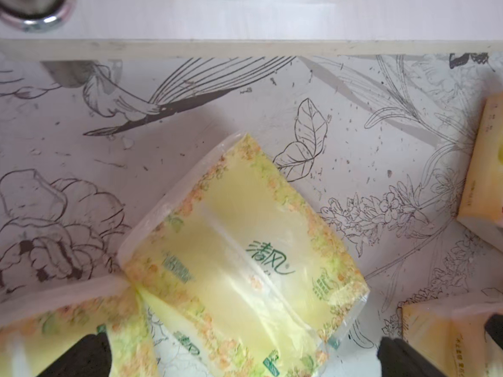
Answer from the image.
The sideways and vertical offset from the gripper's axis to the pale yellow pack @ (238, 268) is 0.4 cm to the left and 2.1 cm down.
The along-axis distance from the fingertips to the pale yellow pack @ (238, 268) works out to 6.3 cm.
